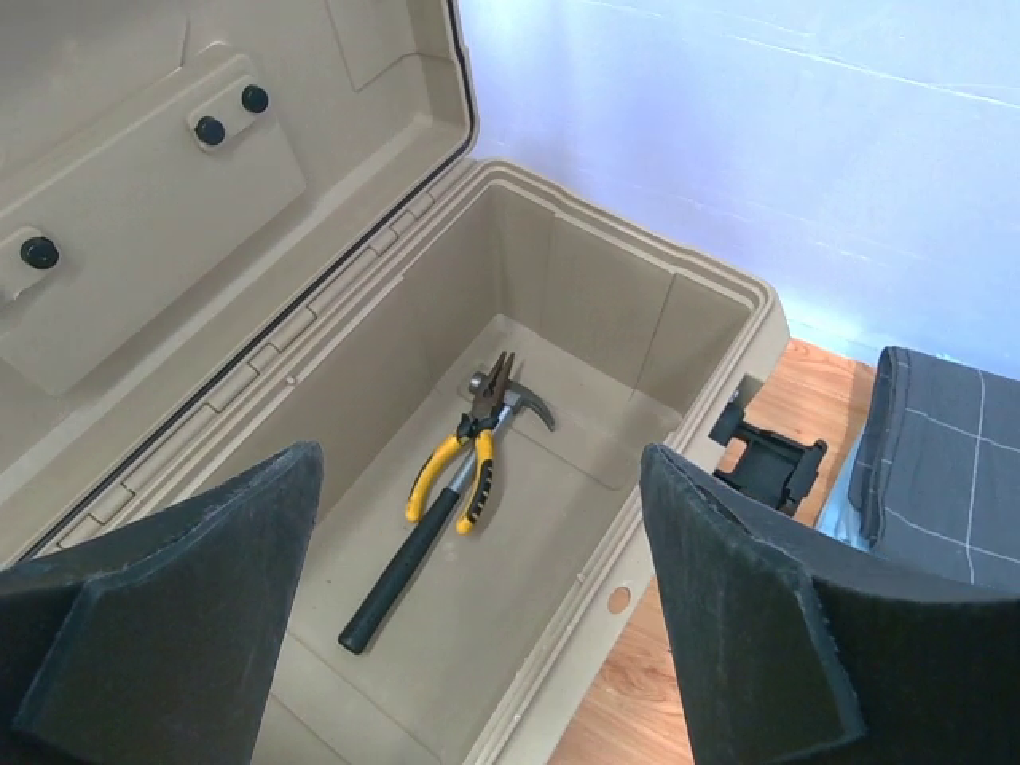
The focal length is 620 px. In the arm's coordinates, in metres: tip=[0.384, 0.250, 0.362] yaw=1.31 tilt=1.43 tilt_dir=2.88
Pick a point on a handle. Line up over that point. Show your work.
Handle: at (373, 609)
Spot straight below the gripper: (494, 664)
Error right in the picture: about -0.087 m
Error up in the picture: about 0.034 m
Picture right, in the arm's axes = (cos(yaw), sin(yaw)) = (cos(1.31), sin(1.31)) = (0.258, 0.966)
Picture up, in the arm's axes = (-sin(yaw), cos(yaw)) = (-0.966, 0.258)
Move = error right * picture right + error up * picture up = -0.087 * (0.258, 0.966) + 0.034 * (-0.966, 0.258) = (-0.055, -0.075) m
Target = tip + move = (0.384, 0.250) + (-0.055, -0.075) = (0.329, 0.175) m
Distance to move = sqrt((-0.055)^2 + (-0.075)^2) = 0.093 m
Lined up before moving (within 0.02 m)? 0.093 >= 0.02, so no
